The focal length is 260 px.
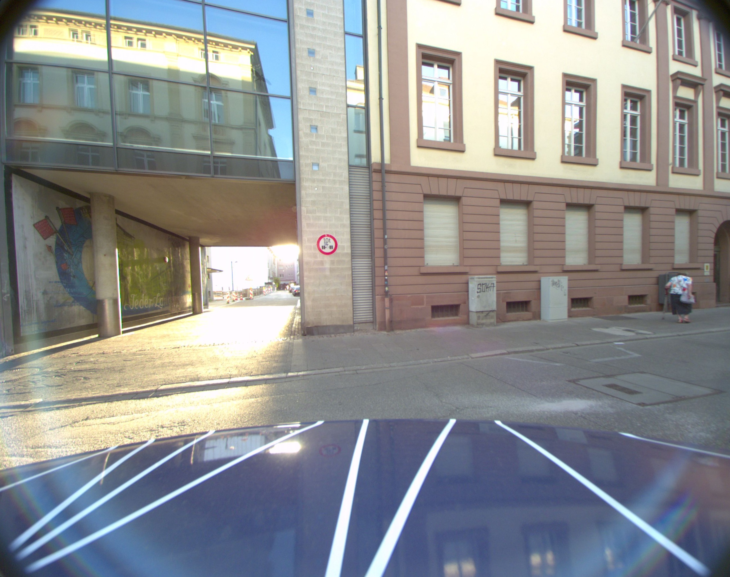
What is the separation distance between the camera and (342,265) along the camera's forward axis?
23.2 feet

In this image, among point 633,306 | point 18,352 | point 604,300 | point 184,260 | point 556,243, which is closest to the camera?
point 18,352

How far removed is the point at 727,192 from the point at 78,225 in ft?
78.9

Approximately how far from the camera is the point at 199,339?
7686 millimetres

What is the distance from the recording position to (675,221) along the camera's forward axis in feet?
34.3

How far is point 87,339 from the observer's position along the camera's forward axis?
7.63m

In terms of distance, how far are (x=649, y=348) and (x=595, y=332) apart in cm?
146

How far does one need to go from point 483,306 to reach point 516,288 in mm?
1673

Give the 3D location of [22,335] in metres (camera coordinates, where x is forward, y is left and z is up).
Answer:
(5.88, 7.89, -1.02)

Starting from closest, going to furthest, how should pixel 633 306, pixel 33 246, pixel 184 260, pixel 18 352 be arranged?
pixel 18 352 → pixel 33 246 → pixel 633 306 → pixel 184 260

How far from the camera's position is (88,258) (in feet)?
25.5

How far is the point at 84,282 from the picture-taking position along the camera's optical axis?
762 cm

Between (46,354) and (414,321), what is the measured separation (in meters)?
9.37

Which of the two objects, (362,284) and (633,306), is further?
(633,306)

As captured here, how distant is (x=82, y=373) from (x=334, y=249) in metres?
5.75

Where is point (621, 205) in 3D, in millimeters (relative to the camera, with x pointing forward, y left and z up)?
(9380, -9330, 3132)

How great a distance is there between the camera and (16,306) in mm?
5793

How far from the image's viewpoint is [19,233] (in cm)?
588

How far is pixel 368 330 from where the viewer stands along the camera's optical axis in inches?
296

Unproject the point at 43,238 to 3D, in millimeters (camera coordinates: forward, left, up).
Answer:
(6449, 8125, 1322)

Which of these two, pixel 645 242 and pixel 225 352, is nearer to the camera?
pixel 225 352

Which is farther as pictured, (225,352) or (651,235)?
(651,235)

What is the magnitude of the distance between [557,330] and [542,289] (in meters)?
1.45
